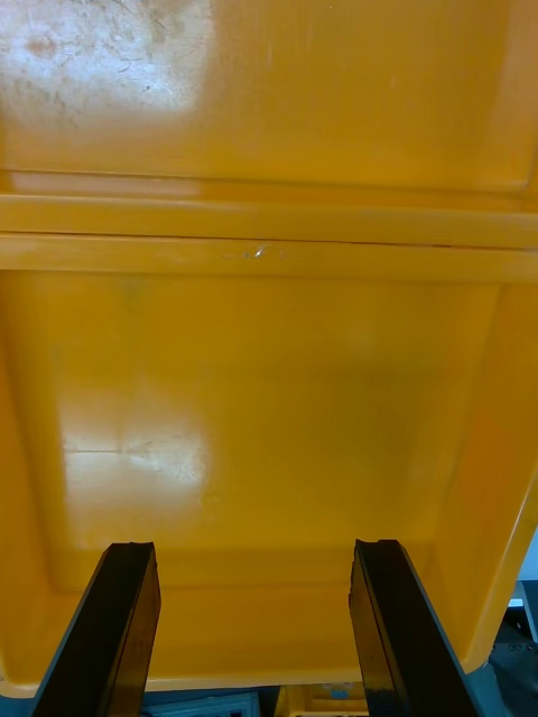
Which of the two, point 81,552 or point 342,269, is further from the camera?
point 81,552

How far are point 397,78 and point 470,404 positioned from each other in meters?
0.205

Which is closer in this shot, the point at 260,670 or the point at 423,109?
the point at 423,109

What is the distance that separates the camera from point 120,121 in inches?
8.58

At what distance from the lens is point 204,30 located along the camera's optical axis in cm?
20.5

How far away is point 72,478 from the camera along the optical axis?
0.301 meters

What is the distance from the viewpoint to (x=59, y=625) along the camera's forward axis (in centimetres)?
32.5

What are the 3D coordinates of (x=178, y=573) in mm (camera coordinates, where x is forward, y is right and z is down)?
(341, -62, 176)

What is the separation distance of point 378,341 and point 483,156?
117 mm

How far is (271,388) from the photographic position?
282mm

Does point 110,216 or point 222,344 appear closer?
point 110,216

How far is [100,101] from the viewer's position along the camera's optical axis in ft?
0.701

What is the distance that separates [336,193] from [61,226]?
0.139 m

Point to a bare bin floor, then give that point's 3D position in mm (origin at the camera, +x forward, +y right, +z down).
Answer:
(269, 392), at (283, 7, 29)

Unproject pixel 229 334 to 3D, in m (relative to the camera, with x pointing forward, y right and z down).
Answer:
(0.265, -0.017, -0.008)

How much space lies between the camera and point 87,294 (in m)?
0.250

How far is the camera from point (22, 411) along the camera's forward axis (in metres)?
0.278

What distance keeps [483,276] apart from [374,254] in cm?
5.1
